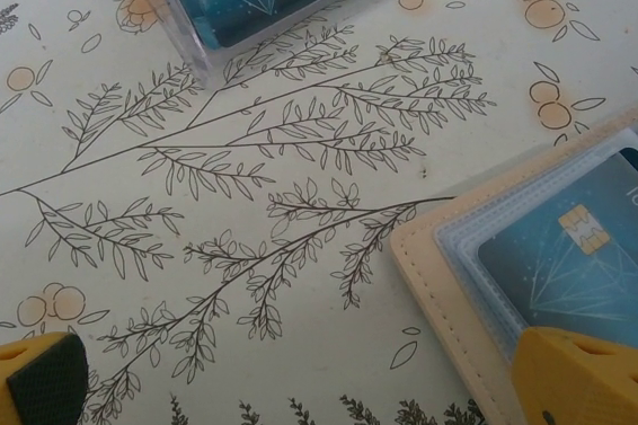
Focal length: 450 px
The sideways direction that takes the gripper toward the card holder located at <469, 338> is right.
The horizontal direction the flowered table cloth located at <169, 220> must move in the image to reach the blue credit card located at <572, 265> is right.
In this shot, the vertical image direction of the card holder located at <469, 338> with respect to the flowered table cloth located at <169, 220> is down.
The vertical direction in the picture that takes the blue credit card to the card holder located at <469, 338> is down.
